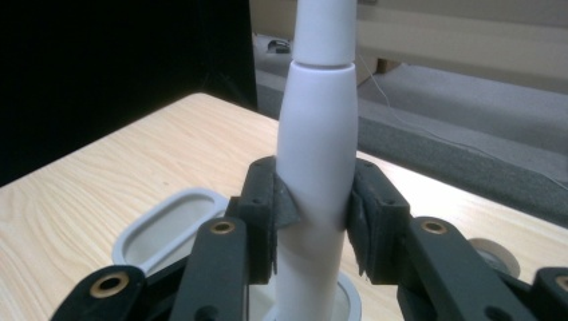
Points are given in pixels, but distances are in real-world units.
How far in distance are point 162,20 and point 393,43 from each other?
107.7 cm

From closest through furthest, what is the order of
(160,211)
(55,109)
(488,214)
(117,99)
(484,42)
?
1. (160,211)
2. (488,214)
3. (55,109)
4. (117,99)
5. (484,42)

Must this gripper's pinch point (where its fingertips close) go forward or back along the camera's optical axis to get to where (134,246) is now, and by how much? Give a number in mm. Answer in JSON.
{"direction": "forward", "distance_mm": 76}

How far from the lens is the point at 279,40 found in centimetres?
272.6

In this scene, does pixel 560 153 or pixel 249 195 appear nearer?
pixel 249 195

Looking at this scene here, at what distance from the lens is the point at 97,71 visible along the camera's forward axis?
88.5cm

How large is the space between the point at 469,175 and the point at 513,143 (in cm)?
38.5

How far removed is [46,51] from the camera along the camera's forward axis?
76.5 centimetres

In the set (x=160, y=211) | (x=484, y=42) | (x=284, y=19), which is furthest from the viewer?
(x=284, y=19)

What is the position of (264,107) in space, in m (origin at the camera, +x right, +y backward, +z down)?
(-0.123, -1.891, -0.341)

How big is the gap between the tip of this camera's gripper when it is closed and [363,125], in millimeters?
1640

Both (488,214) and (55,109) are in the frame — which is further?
(55,109)

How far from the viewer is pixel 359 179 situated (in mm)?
89

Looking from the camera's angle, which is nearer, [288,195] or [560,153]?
[288,195]

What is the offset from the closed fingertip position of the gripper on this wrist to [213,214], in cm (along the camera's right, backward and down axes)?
(-5.7, -8.9, 3.1)

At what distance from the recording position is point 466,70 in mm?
1332

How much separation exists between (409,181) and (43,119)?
0.95 m

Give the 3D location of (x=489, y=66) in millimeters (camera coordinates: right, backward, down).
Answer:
(908, -1272, -415)

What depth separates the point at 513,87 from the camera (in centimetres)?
190.5

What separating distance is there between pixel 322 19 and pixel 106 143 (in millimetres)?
501

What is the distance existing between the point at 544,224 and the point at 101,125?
110.1 cm

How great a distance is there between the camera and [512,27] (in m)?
1.16

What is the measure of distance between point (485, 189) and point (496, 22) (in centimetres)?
69.6

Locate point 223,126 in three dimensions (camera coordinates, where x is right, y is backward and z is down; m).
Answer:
(-0.103, -0.498, -0.058)

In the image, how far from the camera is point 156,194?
37.6 centimetres

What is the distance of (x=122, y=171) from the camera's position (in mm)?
416

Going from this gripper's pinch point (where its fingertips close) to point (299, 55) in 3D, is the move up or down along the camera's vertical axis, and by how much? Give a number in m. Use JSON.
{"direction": "up", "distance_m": 0.034}
